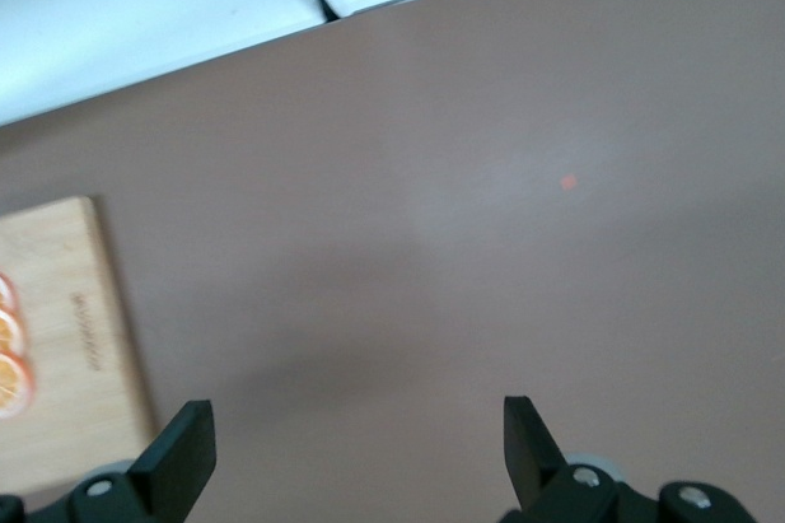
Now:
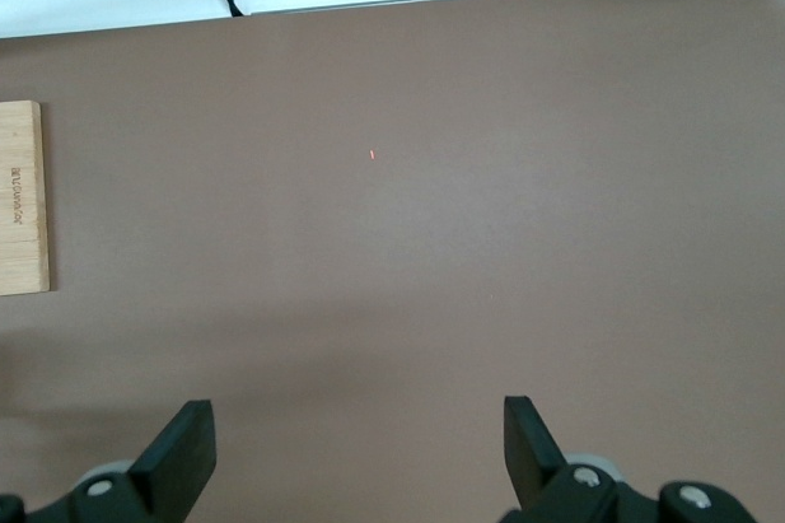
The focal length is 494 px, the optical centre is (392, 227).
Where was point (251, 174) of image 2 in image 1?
[400, 241]
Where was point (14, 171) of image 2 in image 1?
[77, 299]
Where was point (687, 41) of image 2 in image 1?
out of view
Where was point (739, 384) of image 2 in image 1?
out of view
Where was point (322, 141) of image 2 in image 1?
[493, 174]
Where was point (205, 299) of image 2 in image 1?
[372, 429]
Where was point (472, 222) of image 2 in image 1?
[736, 249]
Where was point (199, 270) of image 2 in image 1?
[354, 389]
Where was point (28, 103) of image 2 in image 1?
[76, 202]
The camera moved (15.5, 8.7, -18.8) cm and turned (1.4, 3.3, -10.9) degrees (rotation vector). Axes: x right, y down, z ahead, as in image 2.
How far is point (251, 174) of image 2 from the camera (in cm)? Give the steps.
Same point in image 1: (400, 241)
Lens distortion: small
Corrected for the turn = (400, 241) rotated by (-1.4, -3.3, 10.9) degrees = (368, 252)
Parallax in x = 368 - 251 = 117 px
Pixels from centre = 368 - 392 = -24 px
Depth = (focal length * move right - pixels from centre * move ahead) / parallax = (494 * 15.5 - (-24) * (-18.8)) / 117 = (7657 - 451.2) / 117 = 7205.8 / 117 = 61.6 cm
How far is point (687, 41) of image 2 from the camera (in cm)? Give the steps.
Same point in image 1: out of view, so can't triangulate
Depth ~ 62.1 cm
